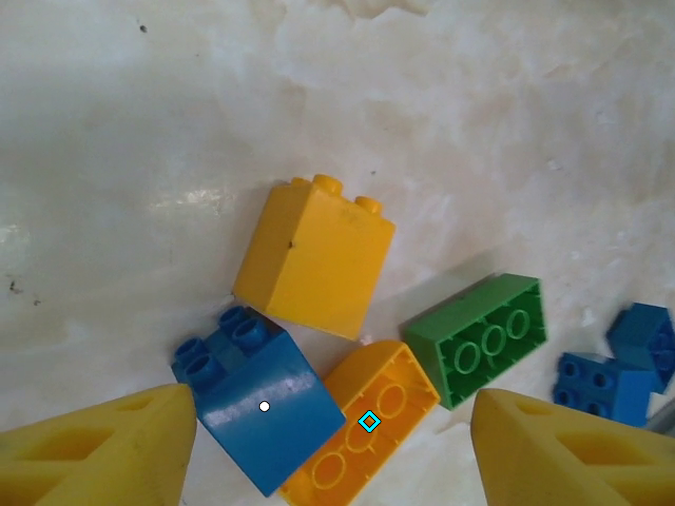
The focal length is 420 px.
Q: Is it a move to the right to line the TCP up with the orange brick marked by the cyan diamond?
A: yep
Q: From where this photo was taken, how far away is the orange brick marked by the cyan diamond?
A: 14.6 centimeters
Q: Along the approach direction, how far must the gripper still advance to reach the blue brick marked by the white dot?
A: 1.4 centimeters
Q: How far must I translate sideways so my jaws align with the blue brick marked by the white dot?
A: left by 1.9 centimeters
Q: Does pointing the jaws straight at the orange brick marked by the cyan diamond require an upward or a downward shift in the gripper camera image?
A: down
